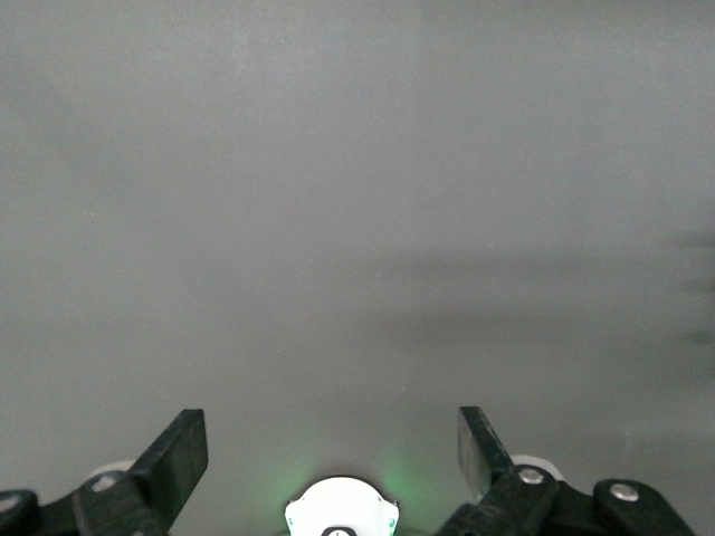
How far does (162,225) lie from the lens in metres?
0.58

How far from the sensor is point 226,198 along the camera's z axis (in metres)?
0.57

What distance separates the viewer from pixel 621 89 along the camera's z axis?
0.52 metres

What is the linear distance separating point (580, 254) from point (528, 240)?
2.96 inches

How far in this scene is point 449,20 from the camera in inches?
19.77

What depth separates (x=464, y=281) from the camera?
0.60 metres

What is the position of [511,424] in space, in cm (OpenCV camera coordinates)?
(23.3, 23.7, 67.0)

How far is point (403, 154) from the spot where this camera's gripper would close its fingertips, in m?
0.44

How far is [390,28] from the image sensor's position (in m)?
0.51

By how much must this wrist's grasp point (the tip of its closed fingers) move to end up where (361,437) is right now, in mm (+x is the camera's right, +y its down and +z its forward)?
(11, 196, 515)

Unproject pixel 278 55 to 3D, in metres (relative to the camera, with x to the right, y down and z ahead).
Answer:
(-0.098, -0.260, 0.514)

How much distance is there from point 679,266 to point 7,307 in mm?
948

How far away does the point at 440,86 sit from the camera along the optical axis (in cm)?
52.4

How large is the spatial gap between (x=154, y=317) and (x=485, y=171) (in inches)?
19.65

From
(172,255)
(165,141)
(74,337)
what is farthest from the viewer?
(74,337)

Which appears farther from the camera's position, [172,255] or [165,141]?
[172,255]

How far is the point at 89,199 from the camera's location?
0.57m

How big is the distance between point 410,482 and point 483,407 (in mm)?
181

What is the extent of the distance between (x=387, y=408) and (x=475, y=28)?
0.53m

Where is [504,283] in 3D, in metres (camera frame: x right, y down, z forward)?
(0.199, 0.014, 0.600)

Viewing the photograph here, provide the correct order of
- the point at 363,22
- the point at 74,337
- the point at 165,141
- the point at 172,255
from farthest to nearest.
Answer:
the point at 74,337
the point at 172,255
the point at 165,141
the point at 363,22

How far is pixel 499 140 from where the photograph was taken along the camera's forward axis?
0.54 metres

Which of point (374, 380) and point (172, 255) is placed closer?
point (172, 255)

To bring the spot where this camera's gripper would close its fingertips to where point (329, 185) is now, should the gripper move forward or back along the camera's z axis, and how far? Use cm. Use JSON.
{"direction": "forward", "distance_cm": 39.7}

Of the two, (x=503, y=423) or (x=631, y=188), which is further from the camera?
(x=503, y=423)

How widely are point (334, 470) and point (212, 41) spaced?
0.64 meters

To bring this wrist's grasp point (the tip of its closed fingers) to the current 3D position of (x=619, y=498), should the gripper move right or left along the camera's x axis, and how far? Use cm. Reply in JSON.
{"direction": "right", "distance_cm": 6.7}
